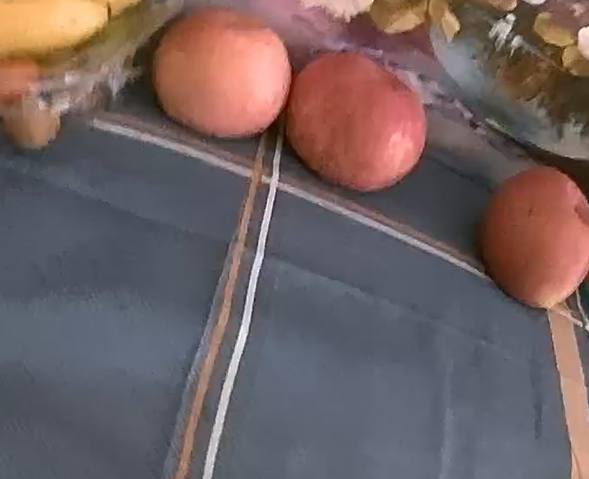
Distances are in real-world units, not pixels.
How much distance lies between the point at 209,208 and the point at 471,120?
0.651 feet

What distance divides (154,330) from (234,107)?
0.123 m

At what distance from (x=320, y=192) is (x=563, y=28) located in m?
0.197

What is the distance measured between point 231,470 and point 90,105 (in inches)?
7.53

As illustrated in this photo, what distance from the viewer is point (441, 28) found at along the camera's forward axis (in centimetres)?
31.2

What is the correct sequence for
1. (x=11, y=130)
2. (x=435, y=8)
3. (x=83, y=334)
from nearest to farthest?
1. (x=83, y=334)
2. (x=11, y=130)
3. (x=435, y=8)

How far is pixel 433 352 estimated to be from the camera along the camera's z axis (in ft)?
0.850

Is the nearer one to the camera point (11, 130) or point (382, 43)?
point (11, 130)

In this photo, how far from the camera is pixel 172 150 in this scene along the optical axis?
26.9 cm

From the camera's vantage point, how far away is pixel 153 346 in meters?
0.203

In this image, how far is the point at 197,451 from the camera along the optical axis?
0.609ft

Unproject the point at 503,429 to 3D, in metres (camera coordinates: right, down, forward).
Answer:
(0.109, 0.091, 0.250)

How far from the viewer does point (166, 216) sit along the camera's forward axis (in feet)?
0.793

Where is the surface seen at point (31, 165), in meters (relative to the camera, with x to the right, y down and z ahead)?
(-0.119, -0.037, 0.229)

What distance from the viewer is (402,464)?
21.7 cm

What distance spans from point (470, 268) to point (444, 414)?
4.10 inches

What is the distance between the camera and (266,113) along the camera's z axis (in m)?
0.280

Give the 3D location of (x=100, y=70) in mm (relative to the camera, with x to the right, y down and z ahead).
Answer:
(-80, -75, 217)

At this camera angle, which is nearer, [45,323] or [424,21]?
[45,323]

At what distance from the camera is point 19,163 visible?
0.747 feet

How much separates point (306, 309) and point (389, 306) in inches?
1.86

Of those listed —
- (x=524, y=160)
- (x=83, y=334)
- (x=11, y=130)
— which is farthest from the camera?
(x=524, y=160)

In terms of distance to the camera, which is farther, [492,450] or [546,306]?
[546,306]
